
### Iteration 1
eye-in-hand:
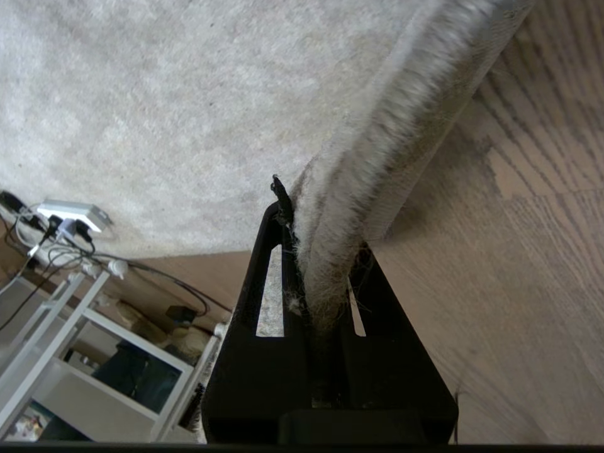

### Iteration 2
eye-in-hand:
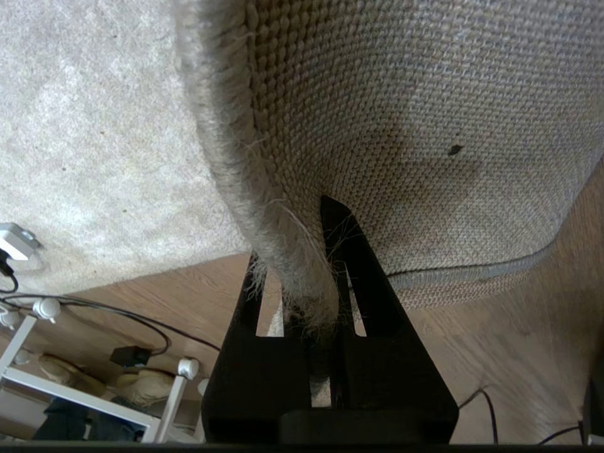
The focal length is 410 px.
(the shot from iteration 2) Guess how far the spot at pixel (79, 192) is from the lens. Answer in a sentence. The distance between the lens and the spot at pixel (79, 192) is 49.1 cm.
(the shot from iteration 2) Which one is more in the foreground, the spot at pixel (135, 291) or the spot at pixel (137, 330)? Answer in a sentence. Of the spot at pixel (135, 291) and the spot at pixel (137, 330), the camera is closer to the spot at pixel (135, 291).
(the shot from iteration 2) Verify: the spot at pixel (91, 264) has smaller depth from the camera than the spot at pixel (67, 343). Yes
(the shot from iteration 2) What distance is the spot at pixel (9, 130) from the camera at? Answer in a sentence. Relative to the camera, the spot at pixel (9, 130) sits at a depth of 41.9 cm.
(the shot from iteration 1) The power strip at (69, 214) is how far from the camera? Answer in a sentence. The power strip at (69, 214) has a depth from the camera of 84.7 cm.
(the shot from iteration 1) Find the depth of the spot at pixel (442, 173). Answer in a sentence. The distance from the camera to the spot at pixel (442, 173) is 41.1 cm.
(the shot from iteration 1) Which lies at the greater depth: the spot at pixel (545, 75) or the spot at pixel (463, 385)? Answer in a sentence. Between the spot at pixel (545, 75) and the spot at pixel (463, 385), the greater distance from the camera belongs to the spot at pixel (463, 385).
